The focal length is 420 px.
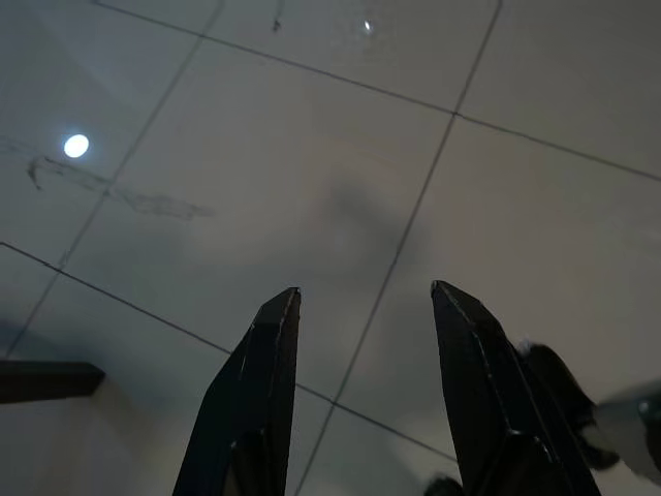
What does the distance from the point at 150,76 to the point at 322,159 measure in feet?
1.48

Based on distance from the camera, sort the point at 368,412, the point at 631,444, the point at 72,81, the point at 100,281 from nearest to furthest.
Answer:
the point at 631,444, the point at 368,412, the point at 100,281, the point at 72,81

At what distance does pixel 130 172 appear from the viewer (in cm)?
84.0

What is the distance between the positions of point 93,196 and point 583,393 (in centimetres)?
94.1

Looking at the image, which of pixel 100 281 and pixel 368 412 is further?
pixel 100 281

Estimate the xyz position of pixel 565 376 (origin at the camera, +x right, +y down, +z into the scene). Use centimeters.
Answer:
(35.2, 19.6, 63.5)

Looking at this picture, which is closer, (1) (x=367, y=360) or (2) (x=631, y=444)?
(2) (x=631, y=444)

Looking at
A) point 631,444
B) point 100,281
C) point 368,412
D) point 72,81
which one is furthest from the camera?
point 72,81

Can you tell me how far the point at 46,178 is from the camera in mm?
859

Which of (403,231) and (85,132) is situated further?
(85,132)

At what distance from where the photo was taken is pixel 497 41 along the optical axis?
33.32 inches

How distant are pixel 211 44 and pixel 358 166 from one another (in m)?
0.46

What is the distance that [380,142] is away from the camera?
0.81 metres

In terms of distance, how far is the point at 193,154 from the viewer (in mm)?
838

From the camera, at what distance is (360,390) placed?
0.67 meters

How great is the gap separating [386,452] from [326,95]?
0.67 meters

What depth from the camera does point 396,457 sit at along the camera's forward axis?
2.099ft

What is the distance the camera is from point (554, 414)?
69mm

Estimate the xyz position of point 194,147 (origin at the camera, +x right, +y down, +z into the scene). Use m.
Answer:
(-0.285, -0.205, 0.843)

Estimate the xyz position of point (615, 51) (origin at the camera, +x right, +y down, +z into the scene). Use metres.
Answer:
(0.571, -0.403, 0.848)

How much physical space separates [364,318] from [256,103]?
1.611ft

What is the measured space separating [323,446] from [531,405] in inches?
25.59

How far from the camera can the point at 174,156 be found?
2.758ft
